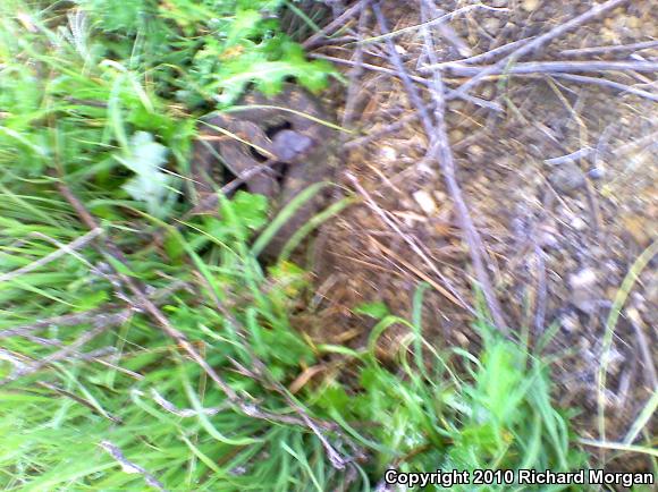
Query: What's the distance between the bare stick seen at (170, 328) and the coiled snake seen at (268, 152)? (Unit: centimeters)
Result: roughly 28.9 centimetres
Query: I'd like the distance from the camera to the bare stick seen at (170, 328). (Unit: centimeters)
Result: roughly 107.1 centimetres
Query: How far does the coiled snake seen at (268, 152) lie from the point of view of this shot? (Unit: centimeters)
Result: roughly 119.7 centimetres
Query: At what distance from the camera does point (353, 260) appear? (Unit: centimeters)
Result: roughly 116.3 centimetres
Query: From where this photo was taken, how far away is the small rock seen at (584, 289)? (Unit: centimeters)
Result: roughly 108.0 centimetres
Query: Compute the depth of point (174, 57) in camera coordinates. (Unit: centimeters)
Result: roughly 123.7 centimetres
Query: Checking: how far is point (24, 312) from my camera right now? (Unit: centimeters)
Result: roughly 112.3 centimetres
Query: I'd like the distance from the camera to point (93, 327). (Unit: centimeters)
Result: roughly 111.0 centimetres
